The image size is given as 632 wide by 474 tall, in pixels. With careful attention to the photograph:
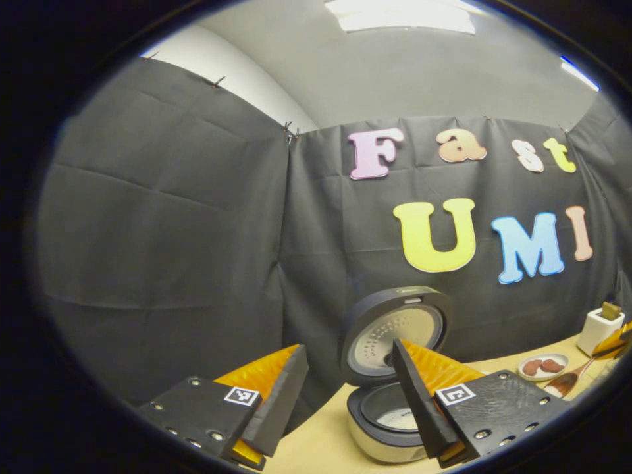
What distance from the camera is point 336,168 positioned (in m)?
1.020

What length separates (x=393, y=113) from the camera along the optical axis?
6.916 ft

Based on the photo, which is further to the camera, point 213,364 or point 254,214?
point 254,214

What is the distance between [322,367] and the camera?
2.631 feet

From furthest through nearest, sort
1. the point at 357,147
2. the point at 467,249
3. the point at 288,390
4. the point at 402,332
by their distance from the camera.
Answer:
the point at 357,147 > the point at 467,249 > the point at 402,332 > the point at 288,390

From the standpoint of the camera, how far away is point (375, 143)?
96.3 cm

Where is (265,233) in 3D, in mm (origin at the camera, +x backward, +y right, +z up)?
(-930, -228, 18)

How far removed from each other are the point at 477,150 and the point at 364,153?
58.8 cm

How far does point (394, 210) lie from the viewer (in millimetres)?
830

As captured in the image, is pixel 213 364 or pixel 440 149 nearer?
pixel 213 364

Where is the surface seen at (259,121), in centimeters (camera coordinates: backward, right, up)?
(-98.0, -34.0, 71.8)

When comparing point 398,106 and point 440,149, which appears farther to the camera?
point 398,106

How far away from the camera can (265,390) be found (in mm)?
84

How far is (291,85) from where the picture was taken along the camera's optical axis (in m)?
2.149

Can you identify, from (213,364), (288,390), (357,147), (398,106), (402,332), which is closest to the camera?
(288,390)

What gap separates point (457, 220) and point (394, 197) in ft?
0.977

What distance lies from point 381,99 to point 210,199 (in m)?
2.447

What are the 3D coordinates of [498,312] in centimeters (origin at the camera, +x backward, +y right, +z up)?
(-52.7, 68.2, -33.6)

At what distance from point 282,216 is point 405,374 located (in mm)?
1006

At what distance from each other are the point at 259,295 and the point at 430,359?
79.6 centimetres

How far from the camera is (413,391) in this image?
0.240 feet

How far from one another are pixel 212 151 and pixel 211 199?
232 millimetres

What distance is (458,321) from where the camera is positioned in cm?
59.9
